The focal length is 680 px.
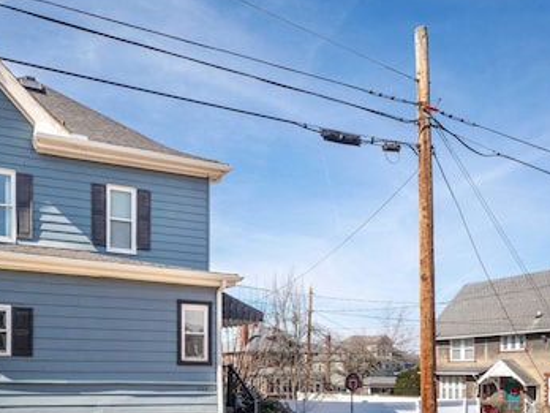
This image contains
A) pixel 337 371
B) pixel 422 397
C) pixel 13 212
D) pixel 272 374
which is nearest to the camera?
pixel 422 397

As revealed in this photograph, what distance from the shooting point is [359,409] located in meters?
22.2

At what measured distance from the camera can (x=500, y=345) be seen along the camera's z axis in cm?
4245

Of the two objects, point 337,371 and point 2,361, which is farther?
point 337,371

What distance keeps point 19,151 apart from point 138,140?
10.00 ft

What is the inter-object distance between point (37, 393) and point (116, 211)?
14.4ft

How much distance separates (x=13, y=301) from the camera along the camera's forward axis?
13151 mm

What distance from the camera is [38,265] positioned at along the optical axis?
13229mm

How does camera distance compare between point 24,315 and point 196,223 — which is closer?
point 24,315

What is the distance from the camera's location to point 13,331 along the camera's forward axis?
13.1 meters

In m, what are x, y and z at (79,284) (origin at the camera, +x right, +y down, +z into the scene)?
(-4.13, 1.64, 13.92)

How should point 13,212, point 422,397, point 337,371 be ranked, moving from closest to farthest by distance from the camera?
1. point 422,397
2. point 13,212
3. point 337,371

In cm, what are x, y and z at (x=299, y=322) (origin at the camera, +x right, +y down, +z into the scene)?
(101, 491, 2861)

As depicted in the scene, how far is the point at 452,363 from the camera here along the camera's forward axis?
149 feet

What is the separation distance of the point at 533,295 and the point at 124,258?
3408 cm

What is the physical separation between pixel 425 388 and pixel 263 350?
11.8m

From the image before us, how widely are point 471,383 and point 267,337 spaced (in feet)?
74.8

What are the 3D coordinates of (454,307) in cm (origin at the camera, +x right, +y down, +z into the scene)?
(1235, 707, 4775)

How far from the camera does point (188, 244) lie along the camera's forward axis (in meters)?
16.0

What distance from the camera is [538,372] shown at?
3948 centimetres

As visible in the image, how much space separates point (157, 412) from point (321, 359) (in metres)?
23.8

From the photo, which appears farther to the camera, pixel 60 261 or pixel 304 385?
pixel 304 385

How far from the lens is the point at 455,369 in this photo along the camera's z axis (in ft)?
145
